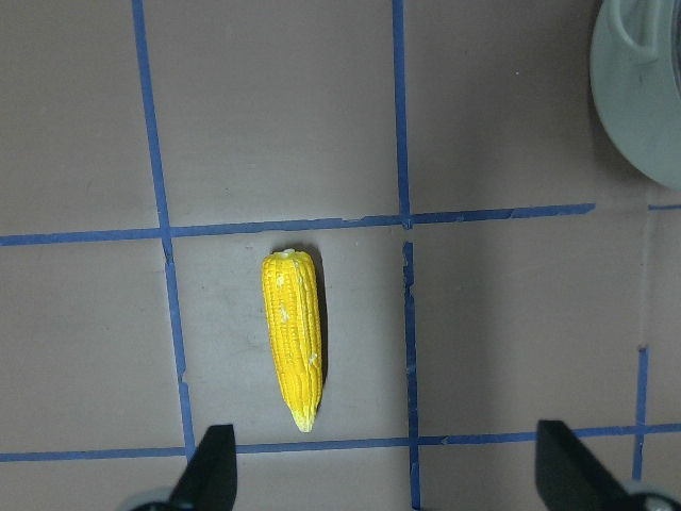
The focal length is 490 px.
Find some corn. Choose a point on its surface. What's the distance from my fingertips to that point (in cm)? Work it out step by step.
Where the fingertips would meet: pixel (381, 434), depth ≈ 16.0 cm
Corn: pixel (289, 284), depth ≈ 45.0 cm
Forward = object depth - fingertip depth = 45.0 - 16.0 = 29.0 cm
Right of the fingertips ≈ -6.2 cm
Down from the fingertips ≈ -3.1 cm
Straight-line distance = √(forward² + right² + down²) = √(29.0² + (-6.2)² + (-3.1)²) = 29.8 cm
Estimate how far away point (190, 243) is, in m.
0.492
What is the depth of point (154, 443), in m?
0.532
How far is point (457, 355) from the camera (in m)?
0.510
